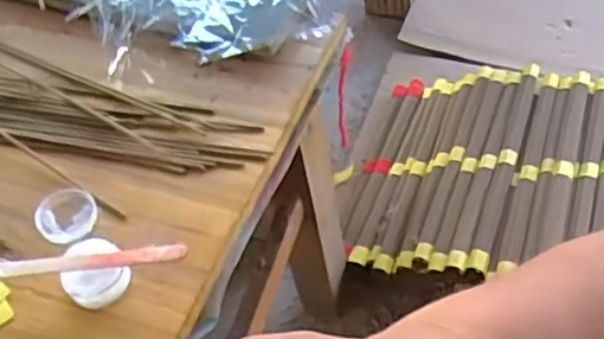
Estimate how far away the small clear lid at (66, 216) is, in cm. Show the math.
Endpoints: (33, 216), (98, 216)
Actual size ≈ 4.3 cm
Apparent size = 98 − 33 = 65 px
Focal length ≈ 730 px
Distance from the camera = focal length × actual size / apparent size = 730 × 4.3 / 65 = 48.3 cm
